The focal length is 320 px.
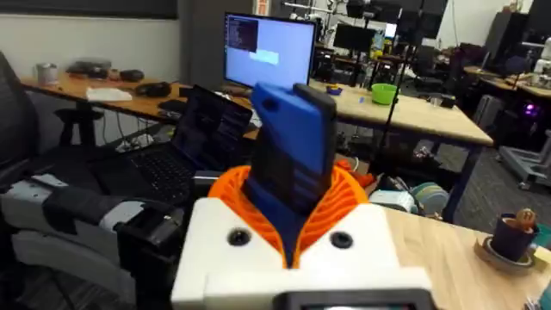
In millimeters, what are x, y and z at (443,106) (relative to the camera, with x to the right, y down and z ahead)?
(1320, -353, 2526)

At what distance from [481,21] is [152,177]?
257.94 inches

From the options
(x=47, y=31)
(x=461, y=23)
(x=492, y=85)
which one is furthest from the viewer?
(x=461, y=23)

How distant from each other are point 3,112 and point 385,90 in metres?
2.220

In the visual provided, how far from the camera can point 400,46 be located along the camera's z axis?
5.291 meters

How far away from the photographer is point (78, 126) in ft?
5.844

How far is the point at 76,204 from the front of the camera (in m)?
0.380

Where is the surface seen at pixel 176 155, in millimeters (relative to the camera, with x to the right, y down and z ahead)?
(-294, 15, 905)

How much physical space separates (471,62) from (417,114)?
13.754 ft

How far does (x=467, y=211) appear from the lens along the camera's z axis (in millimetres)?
2511

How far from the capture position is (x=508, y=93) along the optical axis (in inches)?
170.65

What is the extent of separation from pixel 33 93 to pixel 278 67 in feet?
4.212

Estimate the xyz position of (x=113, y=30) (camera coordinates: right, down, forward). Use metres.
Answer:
(-1.095, -0.791, 2.076)

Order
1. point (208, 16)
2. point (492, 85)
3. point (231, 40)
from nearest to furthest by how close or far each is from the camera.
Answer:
1. point (231, 40)
2. point (208, 16)
3. point (492, 85)

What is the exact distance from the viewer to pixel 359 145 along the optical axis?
278.9 centimetres

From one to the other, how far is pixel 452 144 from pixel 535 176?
188.3cm

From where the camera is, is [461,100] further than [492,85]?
Yes

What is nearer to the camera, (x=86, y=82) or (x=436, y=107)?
(x=86, y=82)

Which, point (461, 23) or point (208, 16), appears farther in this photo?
point (461, 23)

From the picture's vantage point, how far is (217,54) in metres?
2.758

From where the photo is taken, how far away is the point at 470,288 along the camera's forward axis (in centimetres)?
63.7

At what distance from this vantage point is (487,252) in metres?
0.709

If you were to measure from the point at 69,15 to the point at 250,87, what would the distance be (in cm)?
114.2
